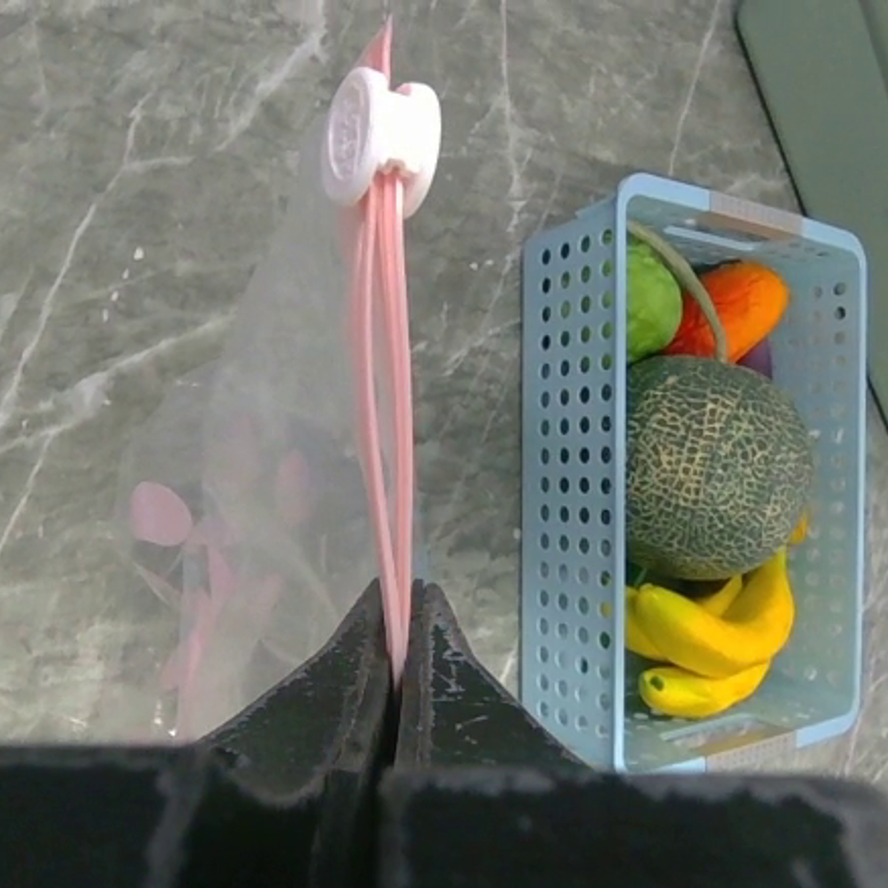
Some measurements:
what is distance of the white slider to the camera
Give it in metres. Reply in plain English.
The white slider sits about 0.101 meters away.
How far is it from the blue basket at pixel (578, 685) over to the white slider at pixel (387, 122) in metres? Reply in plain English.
Best guess: 0.371 meters.
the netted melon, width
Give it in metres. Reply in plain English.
About 0.091 meters, judging by the image.
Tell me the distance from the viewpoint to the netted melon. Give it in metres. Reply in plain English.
Looks like 0.404 meters.
